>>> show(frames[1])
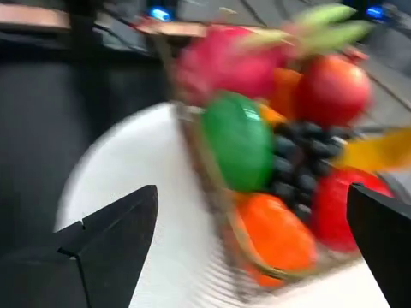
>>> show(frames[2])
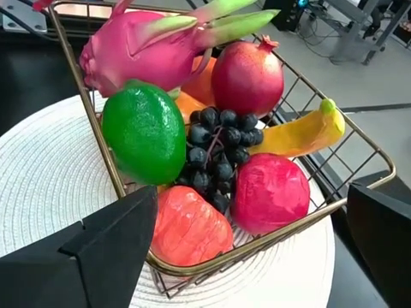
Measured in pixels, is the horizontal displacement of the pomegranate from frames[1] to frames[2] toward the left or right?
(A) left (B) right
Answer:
A
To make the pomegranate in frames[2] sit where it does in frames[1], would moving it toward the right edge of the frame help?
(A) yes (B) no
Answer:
A
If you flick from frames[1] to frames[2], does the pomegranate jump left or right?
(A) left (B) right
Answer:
A
